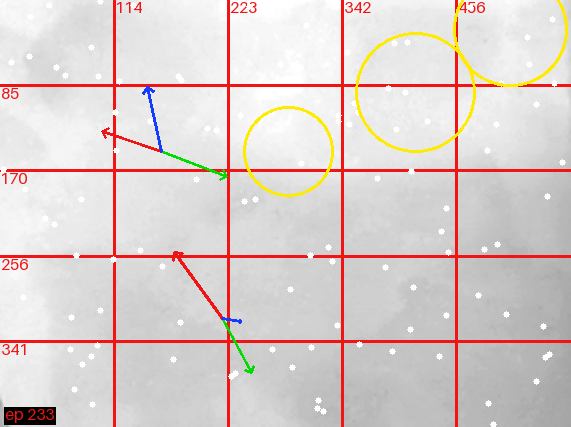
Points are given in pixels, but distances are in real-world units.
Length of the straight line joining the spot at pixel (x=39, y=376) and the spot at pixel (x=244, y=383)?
0.028 metres
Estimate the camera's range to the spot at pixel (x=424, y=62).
0.108 metres
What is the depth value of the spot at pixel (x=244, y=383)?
0.118 metres
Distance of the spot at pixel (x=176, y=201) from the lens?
0.117 metres
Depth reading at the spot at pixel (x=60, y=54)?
0.117 metres
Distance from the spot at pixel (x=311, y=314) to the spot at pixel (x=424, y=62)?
0.037 metres
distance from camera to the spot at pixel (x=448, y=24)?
0.106 metres
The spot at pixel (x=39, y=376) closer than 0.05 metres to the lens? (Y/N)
N
